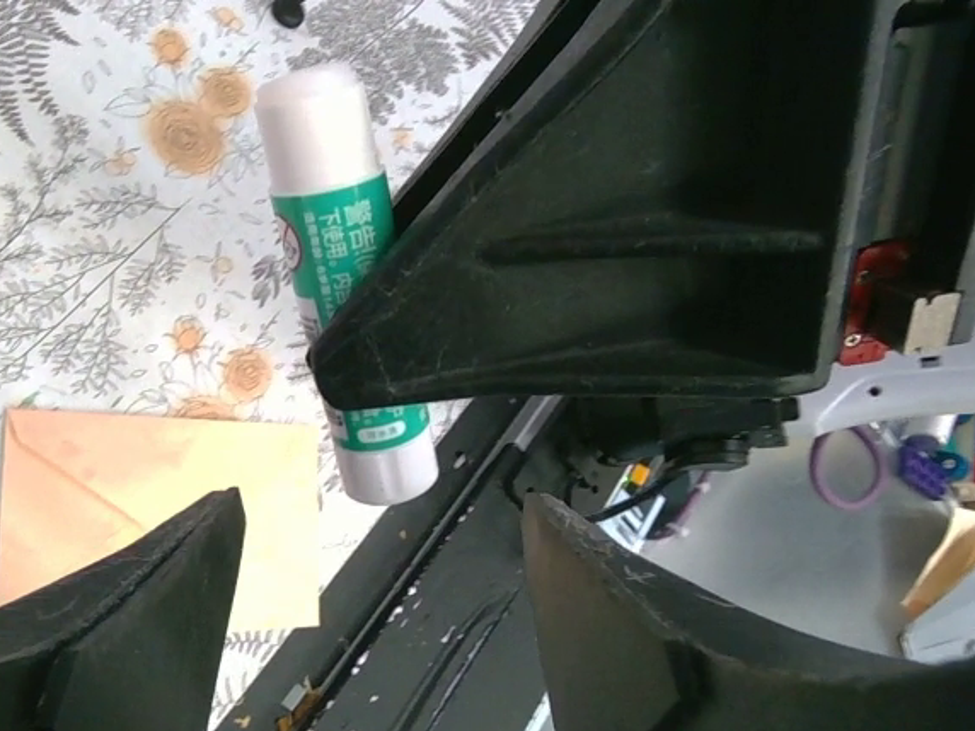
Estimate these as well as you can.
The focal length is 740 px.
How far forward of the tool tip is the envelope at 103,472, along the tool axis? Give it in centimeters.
13.1 cm
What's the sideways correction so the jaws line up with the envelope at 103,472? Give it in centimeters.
Left: 14.1 cm
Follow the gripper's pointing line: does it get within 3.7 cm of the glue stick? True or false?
False
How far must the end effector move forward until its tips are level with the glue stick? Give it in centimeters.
1.9 cm
